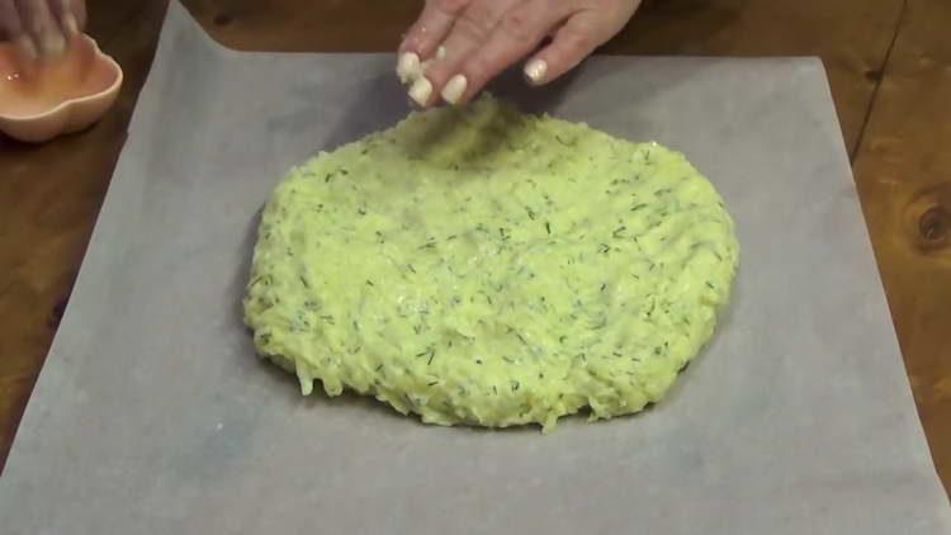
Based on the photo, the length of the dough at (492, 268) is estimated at 235 mm.
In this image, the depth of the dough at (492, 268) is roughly 863 mm.
